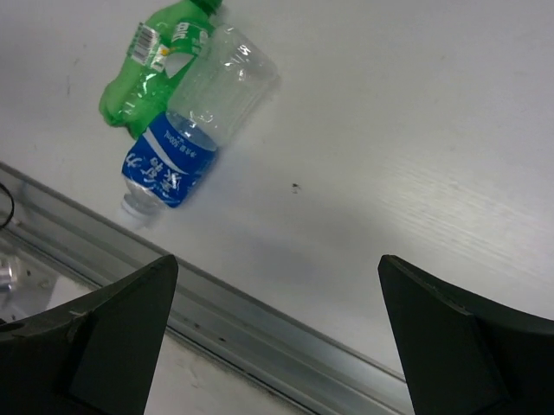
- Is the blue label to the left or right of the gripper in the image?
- Left
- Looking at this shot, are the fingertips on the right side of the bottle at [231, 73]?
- Yes
